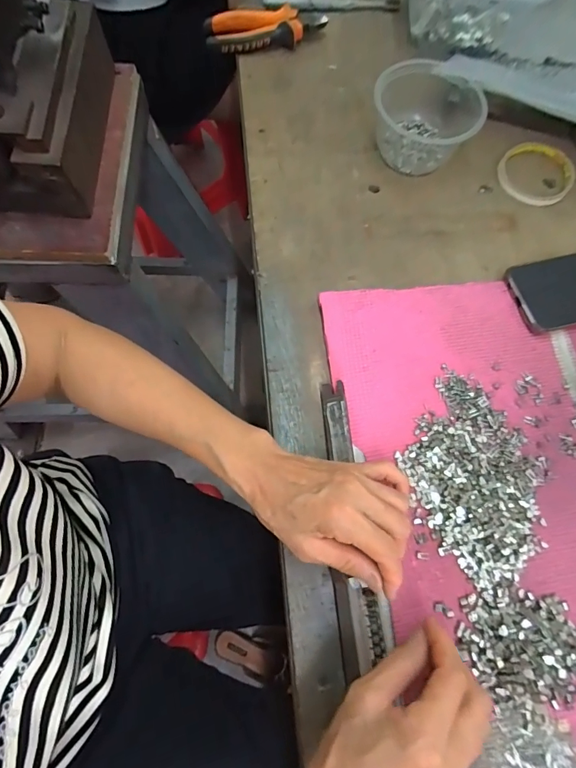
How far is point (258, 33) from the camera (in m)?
0.50
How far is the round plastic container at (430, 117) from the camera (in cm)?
45.8
